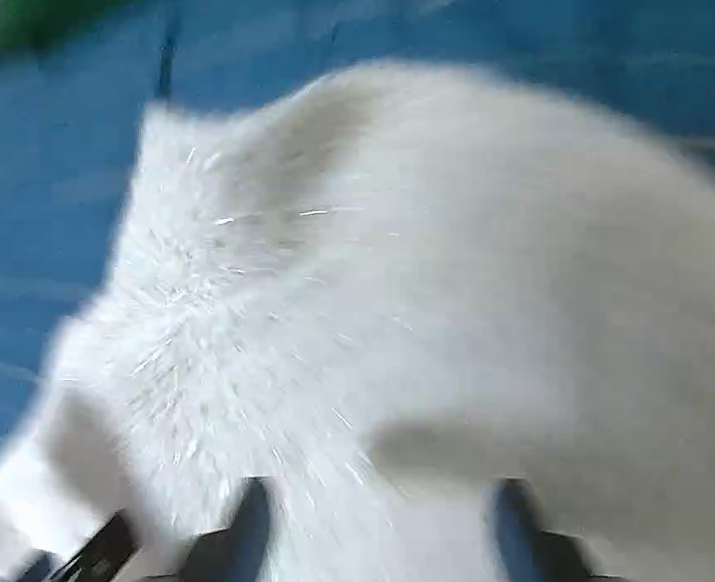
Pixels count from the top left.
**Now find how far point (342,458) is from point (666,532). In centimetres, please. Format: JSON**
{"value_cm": 11.8}

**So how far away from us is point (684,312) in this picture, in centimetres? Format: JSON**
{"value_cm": 13.4}

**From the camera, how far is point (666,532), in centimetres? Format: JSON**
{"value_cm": 12.8}

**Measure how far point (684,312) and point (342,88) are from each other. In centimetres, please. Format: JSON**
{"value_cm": 15.1}

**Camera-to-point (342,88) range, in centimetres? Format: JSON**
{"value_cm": 20.1}

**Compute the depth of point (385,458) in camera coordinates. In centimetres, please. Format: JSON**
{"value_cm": 17.8}

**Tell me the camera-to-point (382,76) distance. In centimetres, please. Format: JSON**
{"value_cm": 19.6}

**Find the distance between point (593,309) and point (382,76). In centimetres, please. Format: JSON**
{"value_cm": 12.1}

